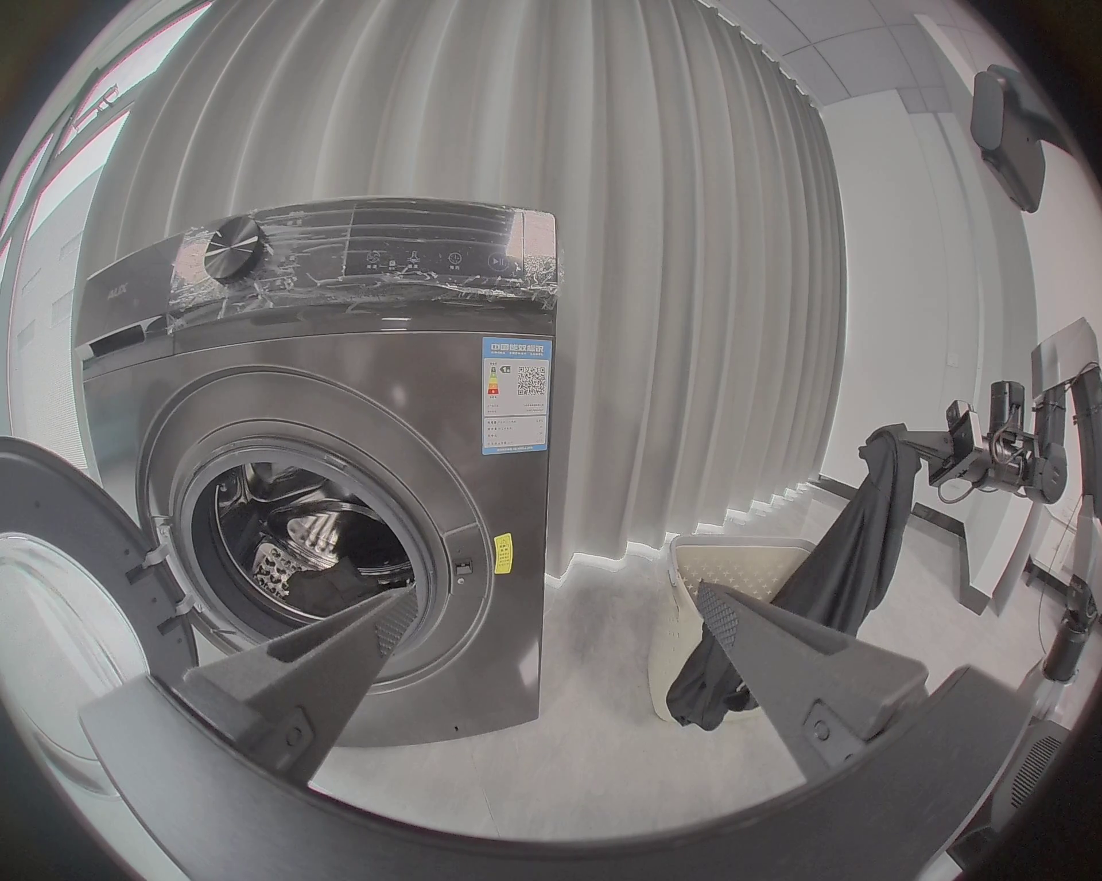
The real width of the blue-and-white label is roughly 0.064 metres.
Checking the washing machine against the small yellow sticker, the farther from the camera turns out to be the small yellow sticker.
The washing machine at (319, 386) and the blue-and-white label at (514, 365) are 0.177 metres apart.
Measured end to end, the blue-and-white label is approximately 0.109 metres.
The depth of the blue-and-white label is 0.271 metres.
